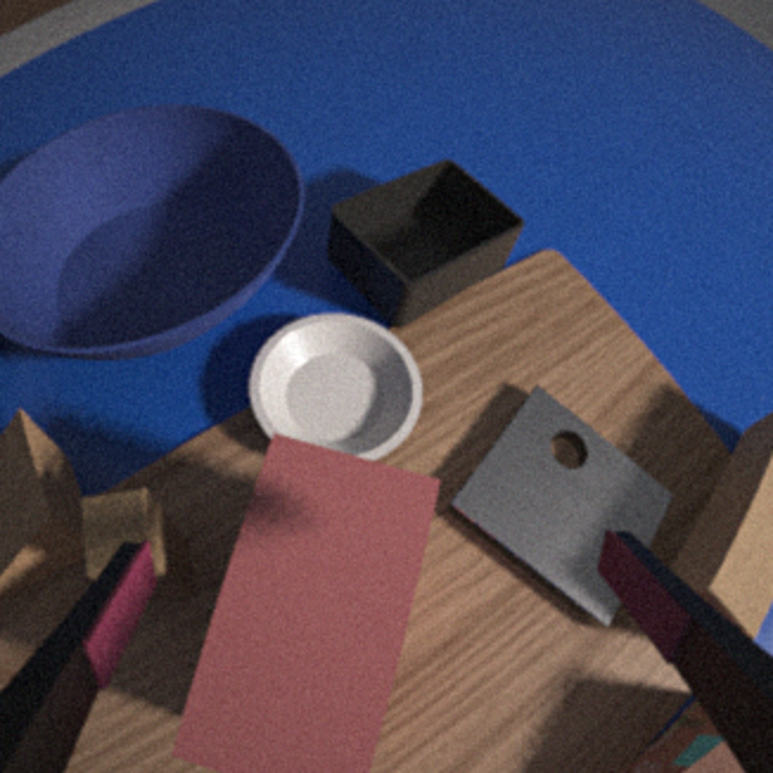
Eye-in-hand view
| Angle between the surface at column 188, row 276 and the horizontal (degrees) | 0 |
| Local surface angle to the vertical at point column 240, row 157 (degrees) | 29 |
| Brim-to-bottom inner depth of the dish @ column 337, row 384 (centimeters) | 1.1 |
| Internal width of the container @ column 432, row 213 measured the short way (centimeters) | 5.8 |
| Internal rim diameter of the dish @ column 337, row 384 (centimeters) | 6.7 |
